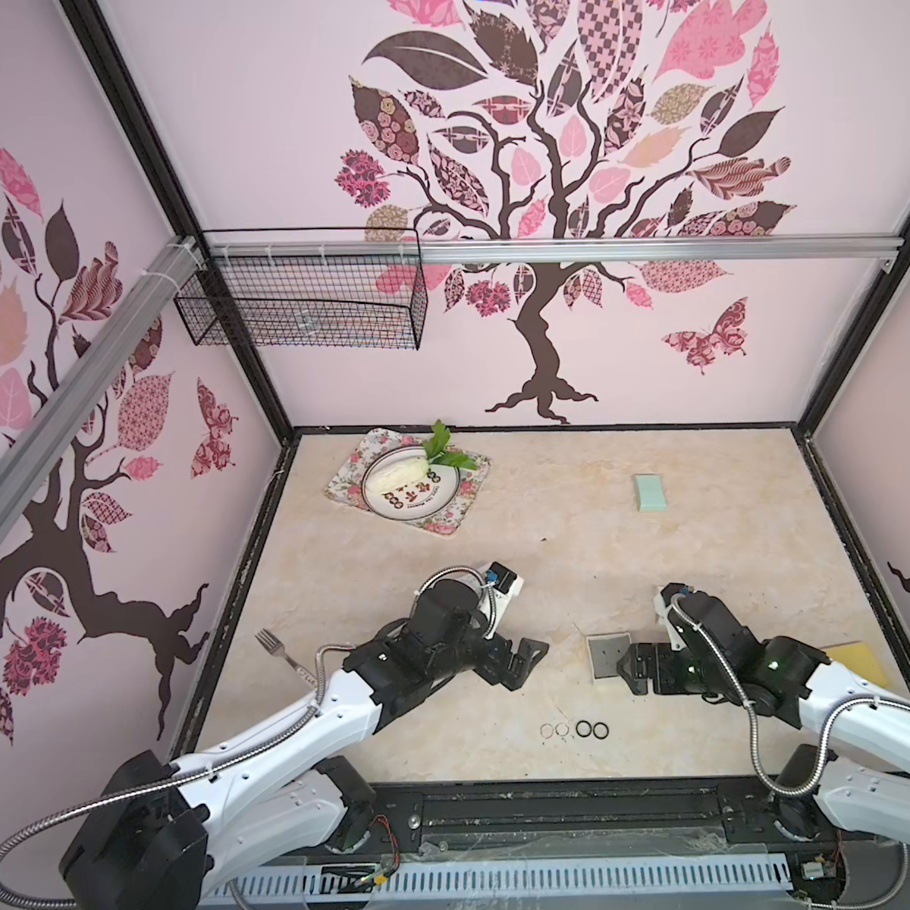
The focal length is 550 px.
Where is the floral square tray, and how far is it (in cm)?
(390, 474), 108.2 cm
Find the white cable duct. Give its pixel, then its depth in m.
(567, 877), 0.713 m
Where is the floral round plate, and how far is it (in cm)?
(402, 484), 109.7 cm
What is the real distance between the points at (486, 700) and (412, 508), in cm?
39.8
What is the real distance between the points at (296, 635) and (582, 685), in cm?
48.7
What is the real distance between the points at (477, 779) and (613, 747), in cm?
20.5
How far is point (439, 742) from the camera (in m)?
0.825
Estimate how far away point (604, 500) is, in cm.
110.6
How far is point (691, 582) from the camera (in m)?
0.992
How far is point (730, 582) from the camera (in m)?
0.993
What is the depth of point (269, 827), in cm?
53.7
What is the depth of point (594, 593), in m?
0.978
